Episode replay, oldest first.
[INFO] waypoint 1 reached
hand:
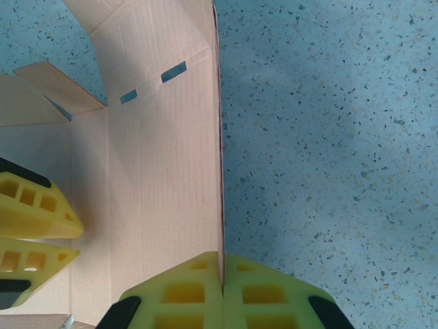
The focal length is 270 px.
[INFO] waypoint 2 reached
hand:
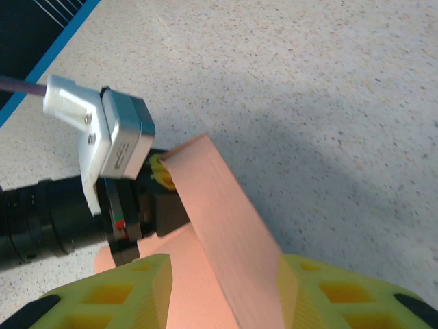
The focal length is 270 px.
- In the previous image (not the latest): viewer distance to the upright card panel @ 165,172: 6.2 inches.
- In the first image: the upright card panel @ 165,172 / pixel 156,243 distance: 1.7 inches.
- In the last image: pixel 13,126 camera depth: 20.8 inches.
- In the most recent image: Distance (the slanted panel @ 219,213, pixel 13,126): 22.0 inches.
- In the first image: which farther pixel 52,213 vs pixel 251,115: Pixel 251,115.
